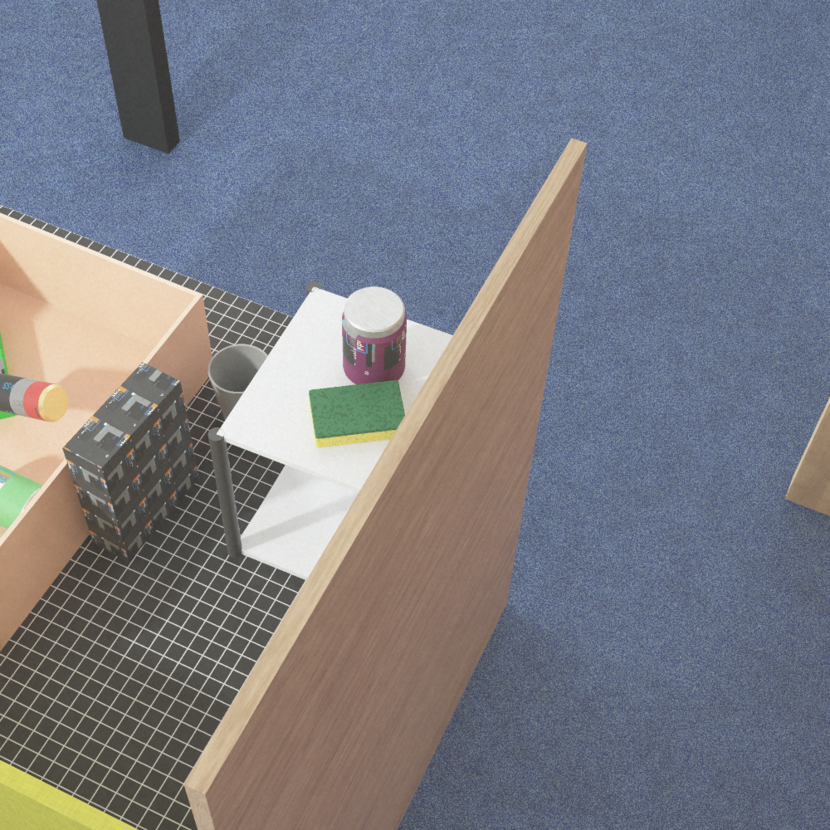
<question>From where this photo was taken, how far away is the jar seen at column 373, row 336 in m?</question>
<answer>1.53m</answer>
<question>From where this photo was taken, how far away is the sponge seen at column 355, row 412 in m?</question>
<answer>1.56m</answer>
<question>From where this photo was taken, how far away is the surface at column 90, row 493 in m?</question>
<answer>1.66m</answer>
